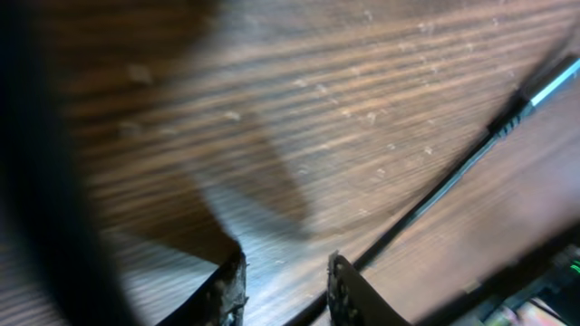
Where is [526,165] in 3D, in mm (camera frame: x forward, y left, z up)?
(169, -137, -1)

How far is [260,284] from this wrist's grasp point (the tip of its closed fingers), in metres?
0.02

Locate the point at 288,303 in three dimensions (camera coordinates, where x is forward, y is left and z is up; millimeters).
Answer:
(132, 1, -63)

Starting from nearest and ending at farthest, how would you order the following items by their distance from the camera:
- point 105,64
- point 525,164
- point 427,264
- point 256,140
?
point 105,64, point 256,140, point 525,164, point 427,264

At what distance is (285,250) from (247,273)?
0.050 ft

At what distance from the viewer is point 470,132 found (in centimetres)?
11.7

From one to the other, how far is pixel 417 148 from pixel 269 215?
5.8 centimetres

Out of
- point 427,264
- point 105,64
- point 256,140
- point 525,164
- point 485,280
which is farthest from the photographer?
point 485,280

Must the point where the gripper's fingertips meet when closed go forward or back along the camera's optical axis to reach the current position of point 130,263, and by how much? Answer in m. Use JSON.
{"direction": "back", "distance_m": 0.019}

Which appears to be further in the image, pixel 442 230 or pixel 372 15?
pixel 442 230

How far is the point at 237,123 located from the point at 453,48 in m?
0.07

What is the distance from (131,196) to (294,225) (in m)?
0.05

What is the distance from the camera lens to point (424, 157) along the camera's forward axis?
11.1cm

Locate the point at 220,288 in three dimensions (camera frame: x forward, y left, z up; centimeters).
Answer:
(6.9, 1.7, -2.9)

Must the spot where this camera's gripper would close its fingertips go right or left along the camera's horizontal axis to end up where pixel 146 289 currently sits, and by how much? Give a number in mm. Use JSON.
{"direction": "left", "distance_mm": 41}

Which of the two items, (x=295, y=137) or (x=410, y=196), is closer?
(x=295, y=137)

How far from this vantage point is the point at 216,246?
0.286 ft

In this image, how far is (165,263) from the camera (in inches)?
3.22

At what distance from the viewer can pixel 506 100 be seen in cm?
11.5

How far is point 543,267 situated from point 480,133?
0.31 meters

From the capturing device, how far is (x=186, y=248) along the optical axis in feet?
0.27

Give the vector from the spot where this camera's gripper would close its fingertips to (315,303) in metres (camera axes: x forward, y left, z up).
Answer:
(0.051, -0.013, -0.036)

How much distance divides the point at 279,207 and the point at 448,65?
6.6cm

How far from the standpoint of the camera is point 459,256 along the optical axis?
0.22 metres

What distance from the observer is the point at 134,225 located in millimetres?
70

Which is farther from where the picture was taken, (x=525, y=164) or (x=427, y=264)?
(x=427, y=264)

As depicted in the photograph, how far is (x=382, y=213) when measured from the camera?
0.403 feet
